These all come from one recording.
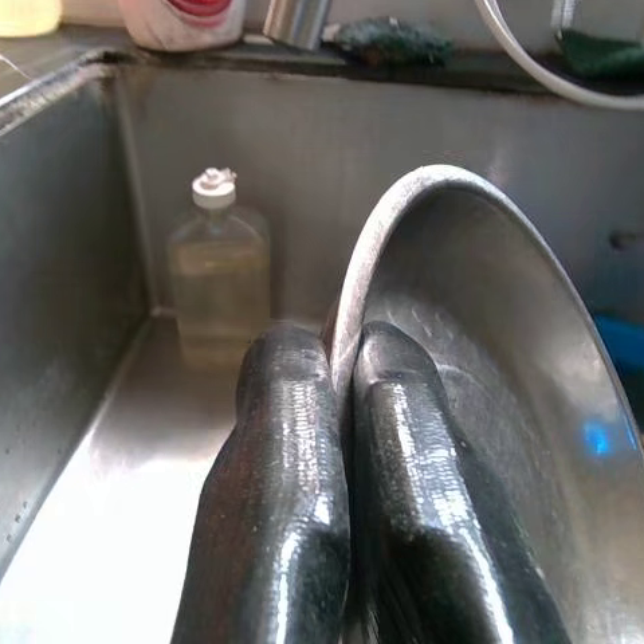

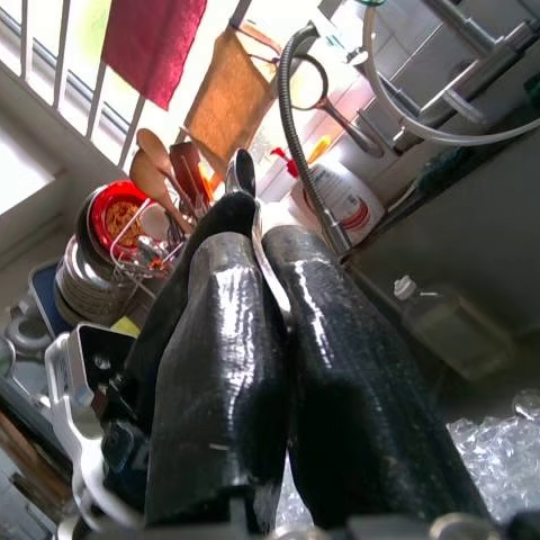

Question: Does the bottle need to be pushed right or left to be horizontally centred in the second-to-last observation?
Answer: right

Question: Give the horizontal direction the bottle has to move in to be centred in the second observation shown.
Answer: left

